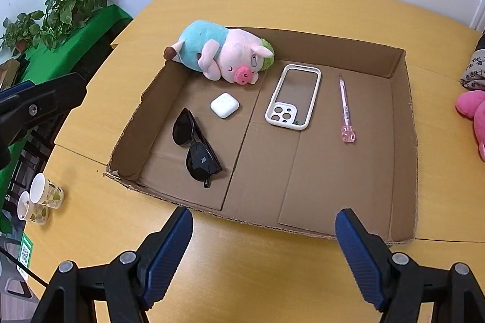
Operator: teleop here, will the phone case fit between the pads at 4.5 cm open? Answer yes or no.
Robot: no
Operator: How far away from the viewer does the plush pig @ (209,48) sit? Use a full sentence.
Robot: From where the picture was taken, the plush pig @ (209,48) is about 37.5 cm away.
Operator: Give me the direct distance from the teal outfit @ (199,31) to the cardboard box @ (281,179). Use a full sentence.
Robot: Taking depth into account, the teal outfit @ (199,31) and the cardboard box @ (281,179) are 29.3 cm apart.
